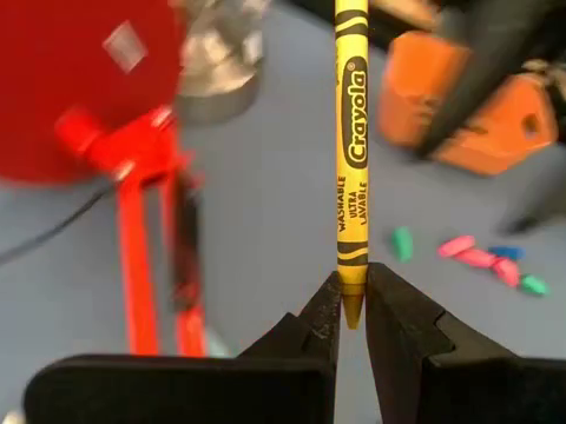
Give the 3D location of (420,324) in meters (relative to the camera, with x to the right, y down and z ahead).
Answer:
(0.025, 0.020, 0.068)

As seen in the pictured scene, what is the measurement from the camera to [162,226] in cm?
26.0

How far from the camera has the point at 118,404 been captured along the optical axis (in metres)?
0.037

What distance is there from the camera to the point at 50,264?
0.756 feet

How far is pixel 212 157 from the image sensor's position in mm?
302

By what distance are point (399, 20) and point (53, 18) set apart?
415mm

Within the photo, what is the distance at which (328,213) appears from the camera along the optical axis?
297 millimetres

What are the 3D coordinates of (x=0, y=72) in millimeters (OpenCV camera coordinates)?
(-124, -62, 174)

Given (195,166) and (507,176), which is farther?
(507,176)

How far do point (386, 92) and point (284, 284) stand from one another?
193mm

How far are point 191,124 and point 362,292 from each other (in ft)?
0.834

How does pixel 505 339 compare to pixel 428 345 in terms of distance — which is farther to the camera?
pixel 505 339

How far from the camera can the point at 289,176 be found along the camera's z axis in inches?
12.14

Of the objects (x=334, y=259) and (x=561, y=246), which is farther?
(x=561, y=246)

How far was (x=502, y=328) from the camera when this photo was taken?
0.897ft

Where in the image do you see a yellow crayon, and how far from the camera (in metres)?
(349, 141), 0.098 metres

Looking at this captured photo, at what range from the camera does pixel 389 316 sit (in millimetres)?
72

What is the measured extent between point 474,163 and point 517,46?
0.270 metres
